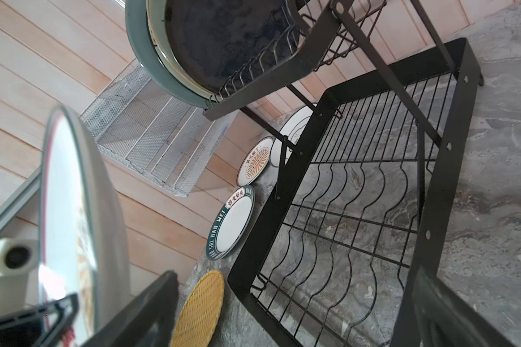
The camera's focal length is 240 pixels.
Question: you're the gripper. is the dish rack at (332, 278) less than 61 centimeters from your fingertips?
(A) No
(B) Yes
Answer: B

